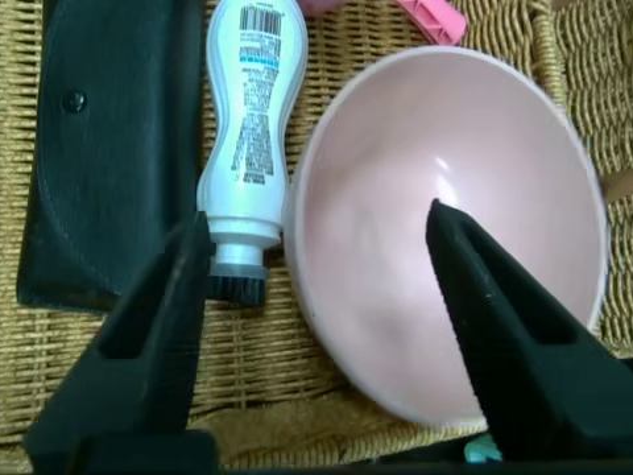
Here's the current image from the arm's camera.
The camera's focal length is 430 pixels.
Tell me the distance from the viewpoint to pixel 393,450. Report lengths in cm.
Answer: roughly 16.8cm
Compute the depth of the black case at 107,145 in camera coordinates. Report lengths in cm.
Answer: roughly 16.1cm
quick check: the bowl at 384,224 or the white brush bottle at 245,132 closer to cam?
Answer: the white brush bottle
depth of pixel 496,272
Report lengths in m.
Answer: roughly 0.102m
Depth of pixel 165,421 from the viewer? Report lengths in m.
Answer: roughly 0.074m
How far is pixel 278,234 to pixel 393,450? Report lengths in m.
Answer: roughly 0.099m
